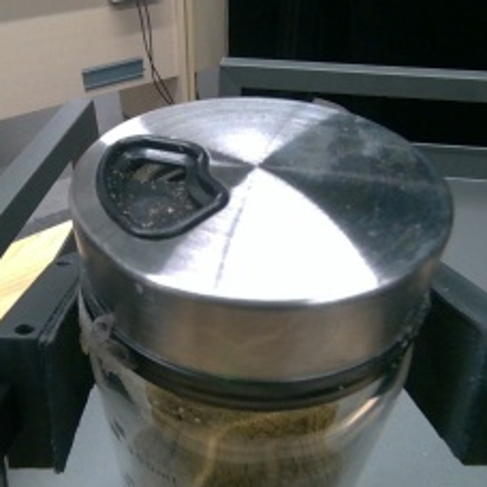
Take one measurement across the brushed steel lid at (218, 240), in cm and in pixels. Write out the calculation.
Physical size ≈ 4.9 cm
Endpoints: (77, 240), (445, 240)
Size in the image = 445 - 77 = 368 px
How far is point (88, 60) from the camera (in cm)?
134.2
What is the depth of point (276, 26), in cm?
144.5
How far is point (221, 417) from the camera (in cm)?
6.3
